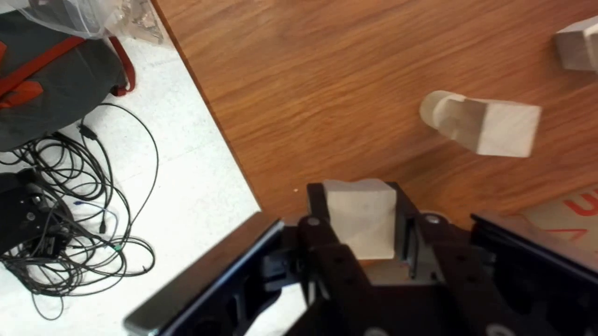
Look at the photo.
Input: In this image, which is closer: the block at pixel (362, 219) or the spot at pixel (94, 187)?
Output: block at pixel (362, 219)
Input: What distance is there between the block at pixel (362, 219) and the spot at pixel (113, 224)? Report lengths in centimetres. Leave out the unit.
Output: 116.5
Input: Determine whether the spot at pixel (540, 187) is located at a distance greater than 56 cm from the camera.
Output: No
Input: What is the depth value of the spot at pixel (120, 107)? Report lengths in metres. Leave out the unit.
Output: 1.004
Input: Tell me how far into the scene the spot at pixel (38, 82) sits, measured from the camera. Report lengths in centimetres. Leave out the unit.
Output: 81.1
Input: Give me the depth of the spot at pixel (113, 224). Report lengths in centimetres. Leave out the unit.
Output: 111.7
